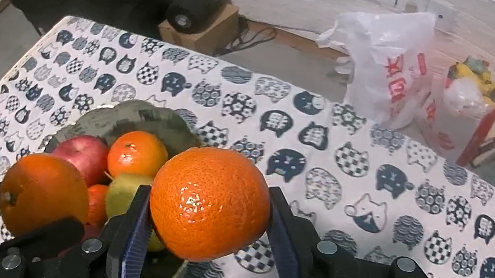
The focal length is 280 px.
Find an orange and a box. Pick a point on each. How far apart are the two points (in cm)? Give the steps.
Orange: at (208, 198), depth ~ 9.2 cm
Box: at (220, 33), depth ~ 90.0 cm
Difference across the image ~ 33.6 cm
Depth difference = 90.0 - 9.2 = 80.8 cm
Total distance = sqrt(difference across the image**2 + depth difference**2) = sqrt(33.6**2 + 80.8**2) = 87.5 cm
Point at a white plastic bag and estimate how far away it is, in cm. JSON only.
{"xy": [389, 47], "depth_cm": 52.7}
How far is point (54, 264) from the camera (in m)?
0.07
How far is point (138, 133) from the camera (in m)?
0.30
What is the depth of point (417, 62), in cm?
52.3
